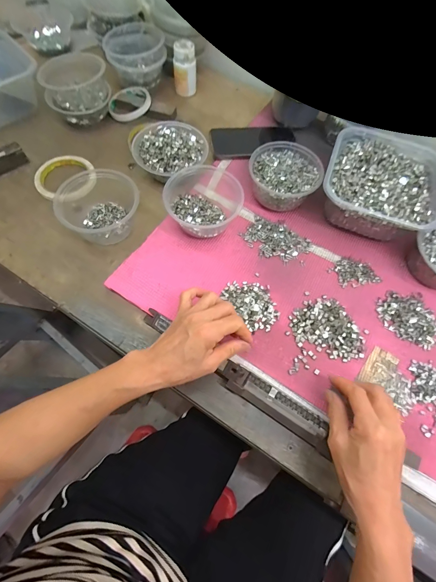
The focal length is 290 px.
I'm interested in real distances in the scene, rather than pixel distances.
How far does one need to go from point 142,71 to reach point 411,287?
631 millimetres

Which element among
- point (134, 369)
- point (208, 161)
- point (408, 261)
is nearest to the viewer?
point (134, 369)

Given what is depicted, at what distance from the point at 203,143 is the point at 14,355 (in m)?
0.981

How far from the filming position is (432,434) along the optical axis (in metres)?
0.351

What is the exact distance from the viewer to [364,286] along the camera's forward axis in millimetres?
434

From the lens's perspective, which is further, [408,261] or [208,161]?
[208,161]

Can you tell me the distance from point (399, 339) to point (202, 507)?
0.439 metres

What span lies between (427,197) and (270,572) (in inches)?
23.30

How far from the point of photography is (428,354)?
39.6 centimetres

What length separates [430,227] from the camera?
0.401 m

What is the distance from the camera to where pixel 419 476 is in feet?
1.098

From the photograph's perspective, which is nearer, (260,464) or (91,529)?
(91,529)

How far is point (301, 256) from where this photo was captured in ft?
1.478

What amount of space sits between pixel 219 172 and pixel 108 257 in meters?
0.242

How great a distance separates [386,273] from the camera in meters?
0.448

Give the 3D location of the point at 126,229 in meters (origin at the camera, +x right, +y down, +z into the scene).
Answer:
(-0.148, -0.100, 0.463)

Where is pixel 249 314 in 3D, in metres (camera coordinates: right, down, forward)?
(0.044, 0.033, 0.402)

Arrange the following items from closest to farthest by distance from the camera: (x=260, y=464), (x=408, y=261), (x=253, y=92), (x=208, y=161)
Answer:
(x=408, y=261) → (x=208, y=161) → (x=253, y=92) → (x=260, y=464)

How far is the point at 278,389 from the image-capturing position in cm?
35.6

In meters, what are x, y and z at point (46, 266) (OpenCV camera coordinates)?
(-0.256, -0.036, 0.429)

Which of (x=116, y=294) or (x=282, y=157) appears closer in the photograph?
(x=116, y=294)

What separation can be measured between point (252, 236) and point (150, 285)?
17.6cm

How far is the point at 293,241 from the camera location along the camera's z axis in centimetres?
45.6
